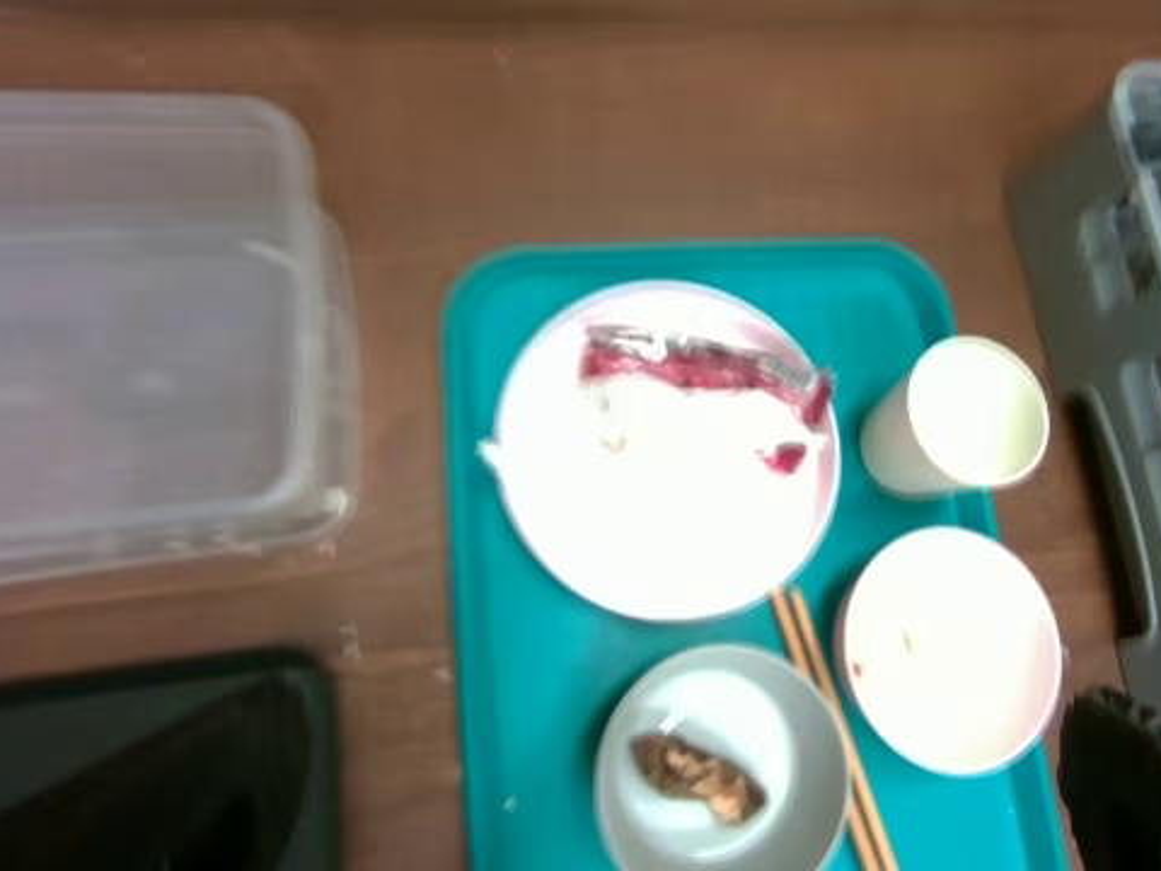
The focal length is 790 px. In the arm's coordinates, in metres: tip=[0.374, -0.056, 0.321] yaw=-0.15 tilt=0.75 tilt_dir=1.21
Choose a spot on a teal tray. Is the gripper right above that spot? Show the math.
Teal tray: at (555, 654)
Spot straight below the gripper: (562, 670)
Error right in the image: about -0.004 m
Error up in the image: about 0.008 m
Image right, in the arm's axes = (cos(yaw), sin(yaw)) = (cos(-0.15), sin(-0.15)) = (0.989, -0.149)
Image up, in the arm's axes = (-sin(yaw), cos(yaw)) = (0.149, 0.989)
Move = error right * image right + error up * image up = -0.004 * (0.989, -0.149) + 0.008 * (0.149, 0.989) = (-0.003, 0.009) m
New position = tip + move = (0.374, -0.056) + (-0.003, 0.009) = (0.371, -0.047) m
Length of the move = sqrt((-0.003)^2 + 0.009^2) = 0.009 m
Lined up (within 0.02 m)? 0.009 < 0.02, so yes
